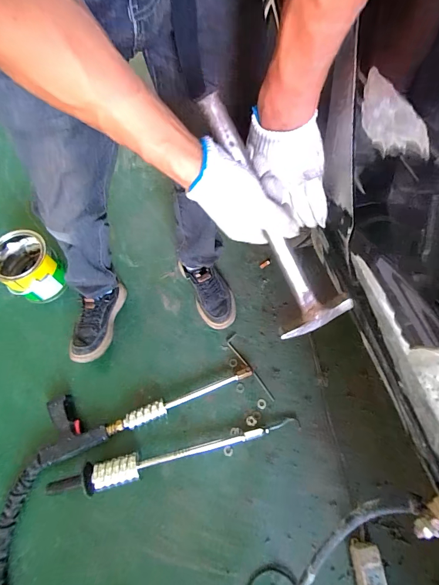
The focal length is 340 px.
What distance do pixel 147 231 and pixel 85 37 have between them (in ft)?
2.839

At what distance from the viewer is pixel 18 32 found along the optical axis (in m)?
0.257

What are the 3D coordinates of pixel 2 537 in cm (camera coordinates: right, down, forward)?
(-48.8, 55.1, 76.1)

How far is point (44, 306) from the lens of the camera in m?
1.066

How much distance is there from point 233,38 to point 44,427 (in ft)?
3.070

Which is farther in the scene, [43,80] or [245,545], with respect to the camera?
[245,545]

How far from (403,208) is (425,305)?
9.8 centimetres

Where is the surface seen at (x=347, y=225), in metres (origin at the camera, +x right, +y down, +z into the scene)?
(0.163, -0.085, 0.434)

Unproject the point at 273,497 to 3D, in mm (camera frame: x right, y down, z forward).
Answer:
(128, 485, 801)

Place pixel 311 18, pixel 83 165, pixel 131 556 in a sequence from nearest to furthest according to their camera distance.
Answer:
1. pixel 311 18
2. pixel 83 165
3. pixel 131 556

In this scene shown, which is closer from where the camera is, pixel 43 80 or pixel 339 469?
pixel 43 80

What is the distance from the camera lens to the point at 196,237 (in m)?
0.830

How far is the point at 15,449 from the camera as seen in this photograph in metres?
0.854

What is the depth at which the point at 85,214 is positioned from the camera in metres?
0.622

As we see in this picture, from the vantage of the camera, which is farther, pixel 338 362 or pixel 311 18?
pixel 338 362

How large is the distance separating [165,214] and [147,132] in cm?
84.3

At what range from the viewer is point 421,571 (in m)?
0.734

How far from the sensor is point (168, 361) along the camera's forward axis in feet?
3.174

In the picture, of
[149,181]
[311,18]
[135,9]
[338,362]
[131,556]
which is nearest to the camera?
[311,18]

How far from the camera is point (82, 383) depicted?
92.8 cm

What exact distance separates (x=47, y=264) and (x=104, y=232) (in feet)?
0.929

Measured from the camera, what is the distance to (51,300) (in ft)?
3.459

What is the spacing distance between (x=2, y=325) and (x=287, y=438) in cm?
91.1
